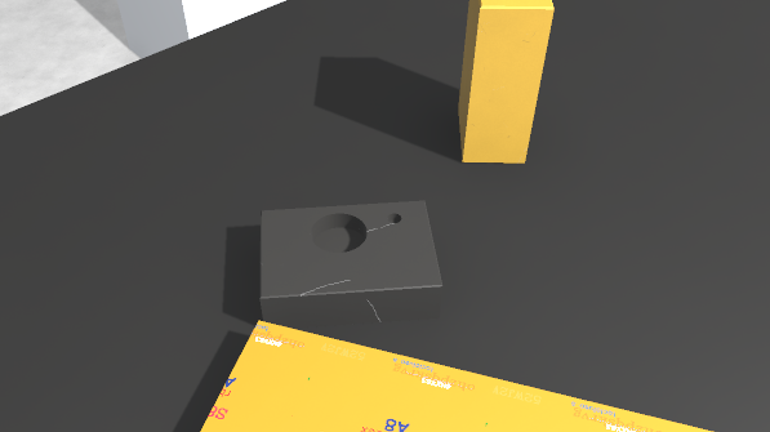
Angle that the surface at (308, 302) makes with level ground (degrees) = 89
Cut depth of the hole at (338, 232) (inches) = 0.3
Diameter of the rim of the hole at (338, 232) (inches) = 0.9
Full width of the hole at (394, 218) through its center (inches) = 0.2
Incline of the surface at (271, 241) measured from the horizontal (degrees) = 0
